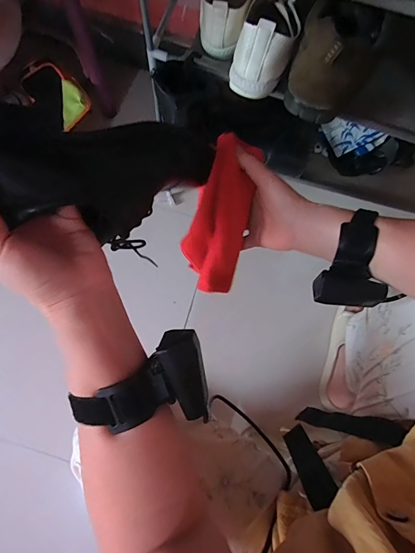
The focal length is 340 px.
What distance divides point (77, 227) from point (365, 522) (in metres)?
0.298

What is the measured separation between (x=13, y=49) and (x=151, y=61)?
0.677ft

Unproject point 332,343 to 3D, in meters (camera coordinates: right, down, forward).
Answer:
(0.280, 0.150, 0.773)

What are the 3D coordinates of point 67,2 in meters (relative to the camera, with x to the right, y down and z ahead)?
(-0.238, -0.467, 0.588)

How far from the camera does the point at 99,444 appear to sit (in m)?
0.247

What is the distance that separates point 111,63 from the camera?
0.898m

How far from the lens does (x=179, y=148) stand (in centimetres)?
37.9

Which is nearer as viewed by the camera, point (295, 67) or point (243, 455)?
point (243, 455)

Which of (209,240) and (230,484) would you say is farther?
(209,240)

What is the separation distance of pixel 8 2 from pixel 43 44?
28.5 centimetres

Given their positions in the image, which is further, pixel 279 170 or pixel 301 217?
pixel 279 170

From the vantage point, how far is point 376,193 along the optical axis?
68.9 centimetres

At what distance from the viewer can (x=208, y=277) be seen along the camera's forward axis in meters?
0.416

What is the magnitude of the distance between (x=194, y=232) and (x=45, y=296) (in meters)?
0.214

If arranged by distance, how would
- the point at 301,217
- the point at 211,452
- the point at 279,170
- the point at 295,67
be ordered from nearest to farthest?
the point at 211,452, the point at 301,217, the point at 295,67, the point at 279,170

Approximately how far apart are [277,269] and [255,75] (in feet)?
1.384

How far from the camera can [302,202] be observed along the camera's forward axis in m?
0.388

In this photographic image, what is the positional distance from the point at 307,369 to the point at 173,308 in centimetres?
34.0

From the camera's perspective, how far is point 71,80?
2.456 feet

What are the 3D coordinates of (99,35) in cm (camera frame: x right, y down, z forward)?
(-26.1, -58.4, 83.6)

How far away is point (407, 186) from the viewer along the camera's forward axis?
0.689 meters

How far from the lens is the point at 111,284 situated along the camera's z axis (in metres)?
0.280

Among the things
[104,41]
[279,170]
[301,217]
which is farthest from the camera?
[104,41]
